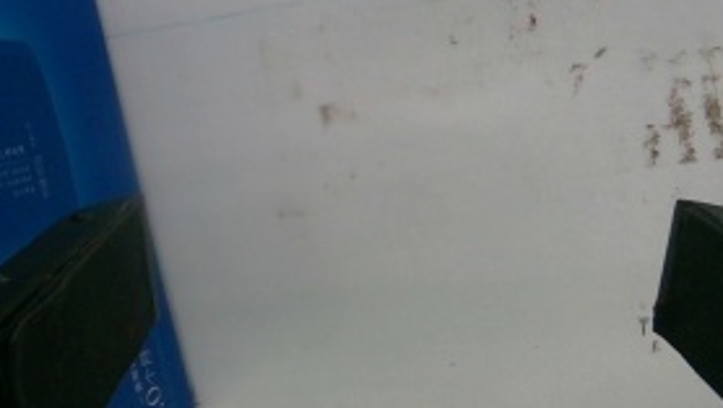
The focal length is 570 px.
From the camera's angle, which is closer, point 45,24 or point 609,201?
point 45,24

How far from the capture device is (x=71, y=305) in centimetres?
7.1

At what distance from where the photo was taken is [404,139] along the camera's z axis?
21.0 cm

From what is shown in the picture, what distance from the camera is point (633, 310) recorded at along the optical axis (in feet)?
0.715

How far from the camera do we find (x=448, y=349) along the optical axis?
0.228 metres

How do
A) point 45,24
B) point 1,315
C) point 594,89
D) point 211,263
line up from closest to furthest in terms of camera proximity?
1. point 1,315
2. point 45,24
3. point 594,89
4. point 211,263

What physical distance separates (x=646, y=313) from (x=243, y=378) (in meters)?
0.162

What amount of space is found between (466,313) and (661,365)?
77 millimetres

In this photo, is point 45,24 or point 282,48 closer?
point 45,24

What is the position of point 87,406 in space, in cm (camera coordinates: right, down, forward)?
(-3.7, 2.7, 7.6)

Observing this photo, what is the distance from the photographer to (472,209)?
21.4cm

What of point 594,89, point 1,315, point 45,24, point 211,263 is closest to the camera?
point 1,315

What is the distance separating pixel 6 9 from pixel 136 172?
79 mm

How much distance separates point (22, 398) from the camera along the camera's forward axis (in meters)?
0.061

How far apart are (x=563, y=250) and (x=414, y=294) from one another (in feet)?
0.192

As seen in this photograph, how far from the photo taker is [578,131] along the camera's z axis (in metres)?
0.204

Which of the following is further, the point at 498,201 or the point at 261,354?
the point at 261,354

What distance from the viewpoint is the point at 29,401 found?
0.204ft

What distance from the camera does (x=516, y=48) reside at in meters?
0.199

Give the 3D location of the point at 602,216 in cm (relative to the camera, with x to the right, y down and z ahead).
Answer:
(8.9, 0.5, 21.1)

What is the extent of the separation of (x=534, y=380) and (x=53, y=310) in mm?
201

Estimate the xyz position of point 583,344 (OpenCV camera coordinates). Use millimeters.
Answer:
(86, 54, 223)

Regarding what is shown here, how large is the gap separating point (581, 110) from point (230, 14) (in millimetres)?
132
